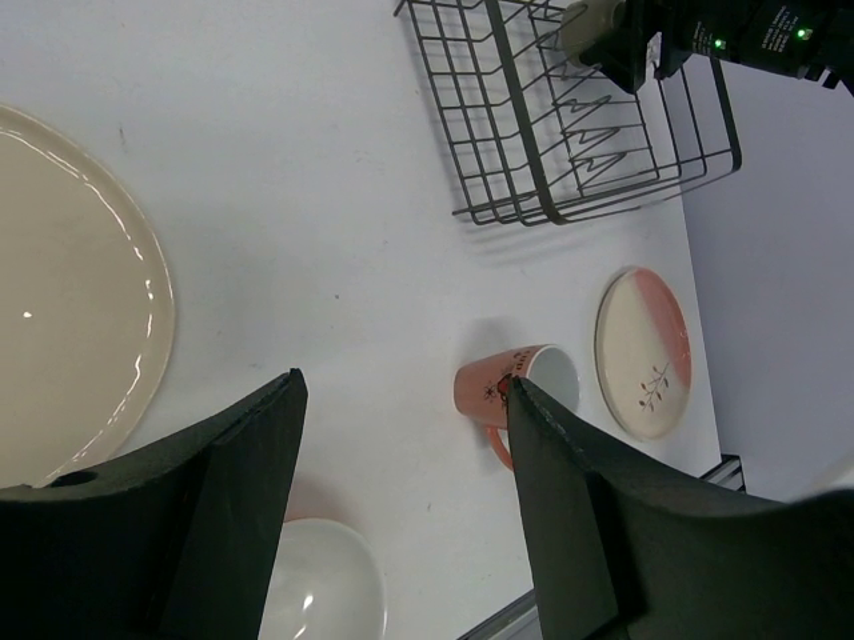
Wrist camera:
Operator: If the robot turns its camera a little to the right, does the cream plate @ (87, 316) move toward the middle of the view?
Robot: No.
Operator: After a horizontal flip of this photo, the cup would be on which side of the gripper: left or right?
Robot: Left.
